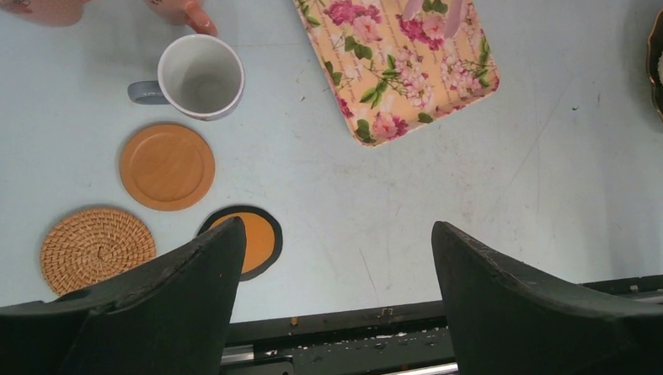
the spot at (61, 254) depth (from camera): 35 centimeters
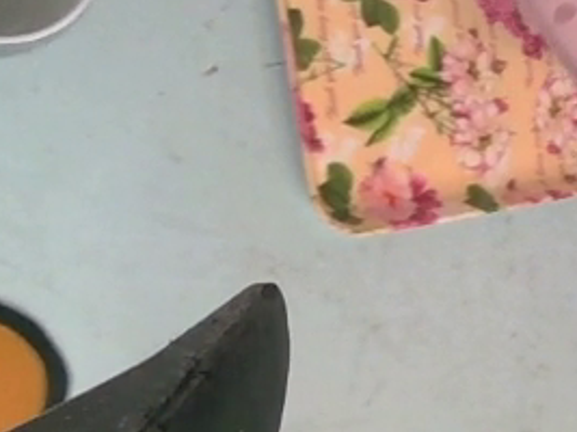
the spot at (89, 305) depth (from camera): 42 centimeters
